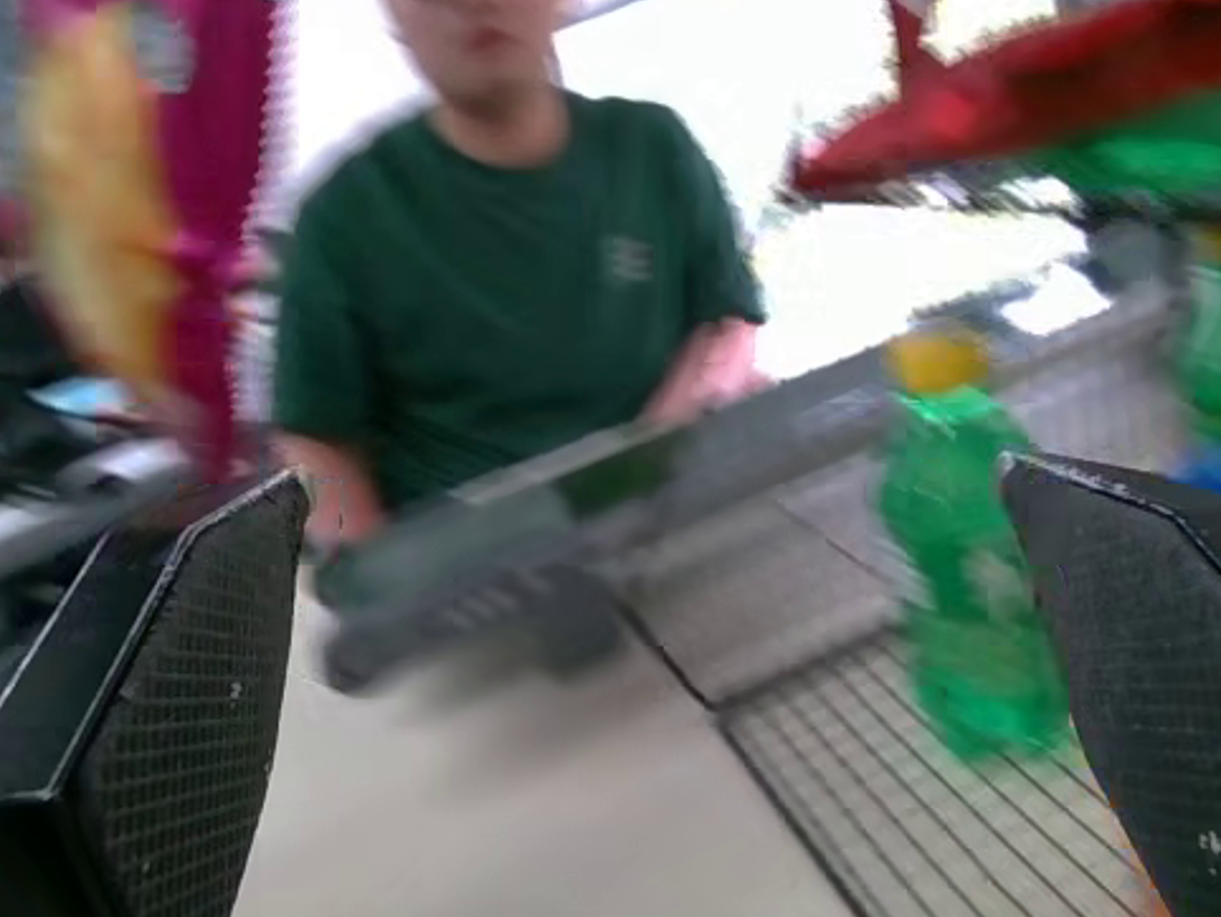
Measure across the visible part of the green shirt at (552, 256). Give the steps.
True size ≈ 42.7 cm
Endpoints: (278, 363), (722, 191)
Apparent size = √((722 - 278)² + (363 - 191)²) = 476 px
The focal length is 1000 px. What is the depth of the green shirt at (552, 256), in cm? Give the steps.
Distance from the camera = focal length · true size / apparent size = 1000 · 42.7 / 476 = 89.7 cm
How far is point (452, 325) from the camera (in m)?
0.861
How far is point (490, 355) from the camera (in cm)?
86.8
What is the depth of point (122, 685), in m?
0.062
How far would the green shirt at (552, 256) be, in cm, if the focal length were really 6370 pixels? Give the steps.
Distance from the camera = focal length · true size / apparent size = 6370 · 42.7 / 476 = 571.4 cm
